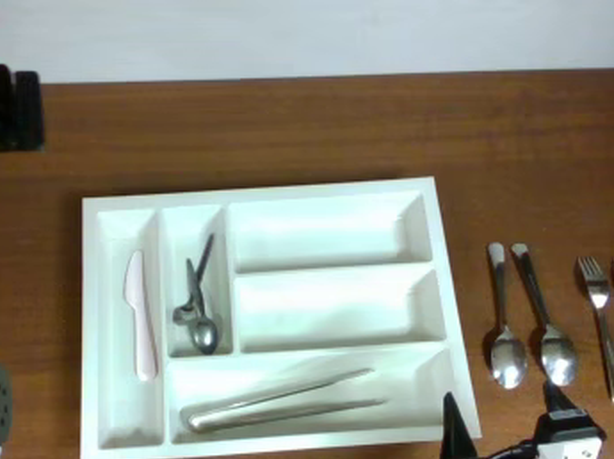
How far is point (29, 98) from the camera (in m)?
0.685
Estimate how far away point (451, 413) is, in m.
0.750
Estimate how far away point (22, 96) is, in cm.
68.4
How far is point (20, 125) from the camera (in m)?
0.684
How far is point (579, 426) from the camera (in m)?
0.725
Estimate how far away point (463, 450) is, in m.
0.707
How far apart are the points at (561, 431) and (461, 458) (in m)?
0.131
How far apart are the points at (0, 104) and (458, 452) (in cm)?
48.5
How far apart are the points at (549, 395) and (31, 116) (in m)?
0.536
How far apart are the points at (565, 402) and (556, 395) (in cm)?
1.2
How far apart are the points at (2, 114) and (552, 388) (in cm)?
54.8
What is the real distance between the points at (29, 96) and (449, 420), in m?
0.475
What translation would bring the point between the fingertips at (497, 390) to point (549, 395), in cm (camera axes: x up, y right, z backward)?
-0.5, 4.9, 0.1
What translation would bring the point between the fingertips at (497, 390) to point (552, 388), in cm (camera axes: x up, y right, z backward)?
0.3, 4.9, 1.0
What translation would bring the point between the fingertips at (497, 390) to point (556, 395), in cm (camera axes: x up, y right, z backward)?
-0.4, 5.0, 1.5
